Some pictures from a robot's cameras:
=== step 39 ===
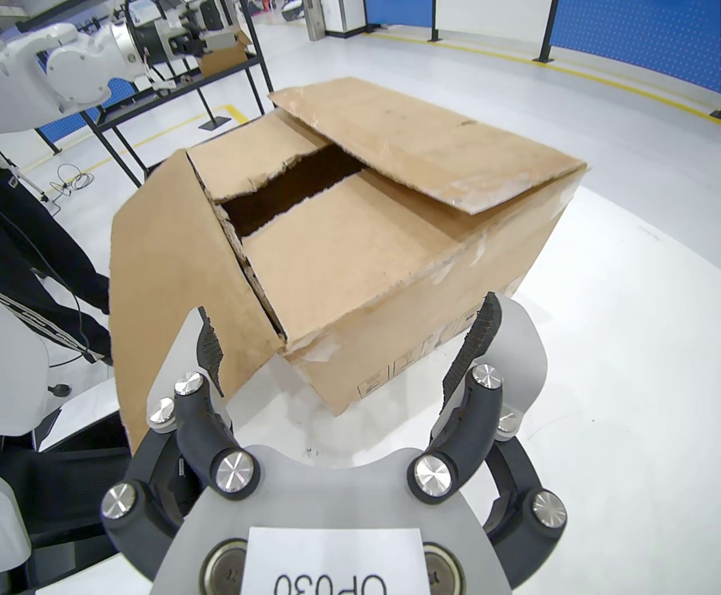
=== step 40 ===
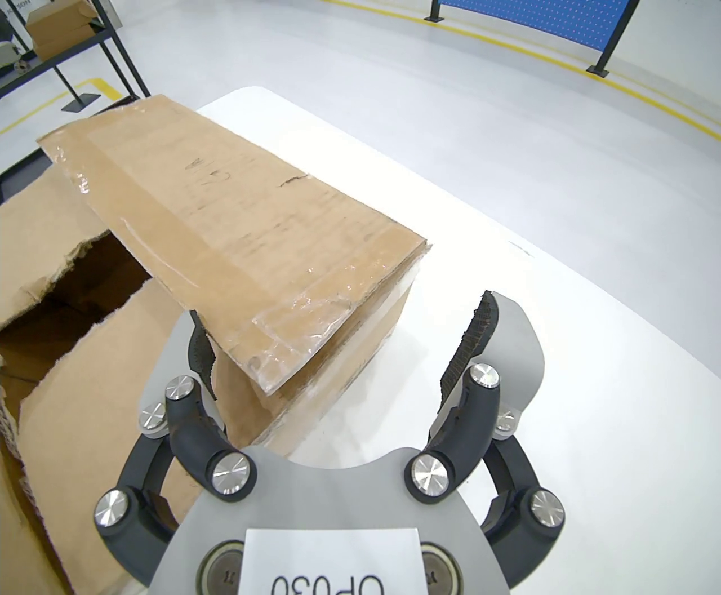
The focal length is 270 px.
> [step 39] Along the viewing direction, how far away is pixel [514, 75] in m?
2.07 meters
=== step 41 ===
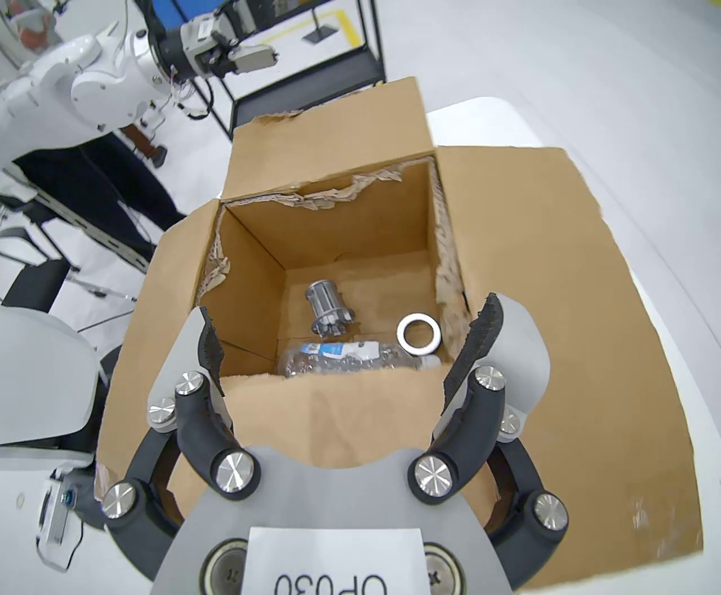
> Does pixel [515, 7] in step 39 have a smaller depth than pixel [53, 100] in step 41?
no
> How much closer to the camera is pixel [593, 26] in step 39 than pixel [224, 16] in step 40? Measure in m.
0.79 meters
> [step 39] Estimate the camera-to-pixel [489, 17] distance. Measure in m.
2.38 meters
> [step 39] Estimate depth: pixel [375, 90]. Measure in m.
0.30 meters
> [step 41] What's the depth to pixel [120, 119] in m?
0.36 meters
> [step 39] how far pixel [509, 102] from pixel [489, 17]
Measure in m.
1.44 meters
